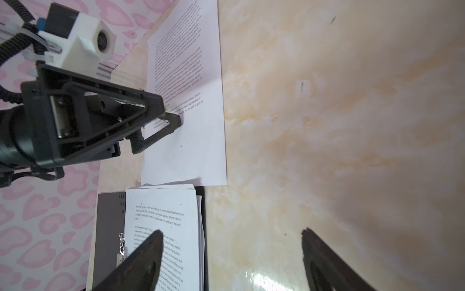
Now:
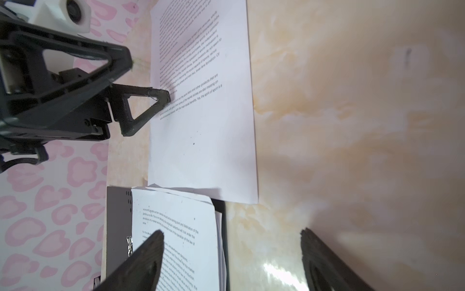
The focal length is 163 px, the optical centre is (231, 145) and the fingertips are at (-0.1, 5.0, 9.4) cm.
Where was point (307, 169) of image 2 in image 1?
[256, 156]
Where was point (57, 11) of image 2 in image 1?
[88, 43]
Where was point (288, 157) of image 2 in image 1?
[245, 149]
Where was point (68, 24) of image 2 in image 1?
[96, 54]
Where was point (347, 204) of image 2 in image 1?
[276, 174]
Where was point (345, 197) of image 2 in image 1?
[276, 170]
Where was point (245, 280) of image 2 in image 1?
[218, 245]
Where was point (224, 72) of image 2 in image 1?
[205, 91]
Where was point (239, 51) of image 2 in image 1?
[215, 77]
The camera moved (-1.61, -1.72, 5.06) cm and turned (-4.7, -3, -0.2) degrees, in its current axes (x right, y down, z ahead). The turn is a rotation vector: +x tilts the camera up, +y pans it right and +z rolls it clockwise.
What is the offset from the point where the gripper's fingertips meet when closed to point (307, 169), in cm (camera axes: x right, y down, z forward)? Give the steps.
Same point in image 1: (256, 156)
Lens distortion: small
With the camera's turn undone = (256, 156) rotated by (4.7, 3, 0.2) degrees = (265, 143)
Disparity in x = 265 - 307 = -42 px
Pixels from centre = 265 - 231 = 34 px
Depth = (focal length × move right - pixels from centre × move ahead) / disparity = (163 × (-1.61) - 34 × 5.06) / (-42) = (-262.43 - 172.04) / (-42) = -434.47 / (-42) = 10.3 cm
Right of the camera = (x - centre x) × depth / focal length = (307 - 231) × 10.3 / 163 = 4.8 cm
Down from the camera = (y - centre y) × depth / focal length = (169 - 145) × 10.3 / 163 = 1.5 cm
Offset = (right, down, depth) - fingertips = (4.8, 1.5, 10.3) - (-0.1, 5.0, 9.4) = (4.9, -3.5, 0.9) cm
Between the fingers? no
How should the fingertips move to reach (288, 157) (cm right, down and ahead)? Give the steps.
Same point in image 1: (245, 149)
Lens distortion: small
With the camera's turn undone = (245, 149) rotated by (4.7, 3, 0.2) degrees = (254, 136)
Disparity in x = 254 - 288 = -34 px
Pixels from centre = 254 - 231 = 23 px
Depth = (focal length × move right - pixels from centre × move ahead) / disparity = (163 × (-1.61) - 23 × 5.06) / (-34) = (-262.43 - 116.38) / (-34) = -378.81 / (-34) = 11.1 cm
Right of the camera = (x - centre x) × depth / focal length = (288 - 231) × 11.1 / 163 = 3.9 cm
Down from the camera = (y - centre y) × depth / focal length = (157 - 145) × 11.1 / 163 = 0.8 cm
Offset = (right, down, depth) - fingertips = (3.9, 0.8, 11.1) - (-0.1, 5.0, 9.4) = (4.0, -4.2, 1.7) cm
Between the fingers? no
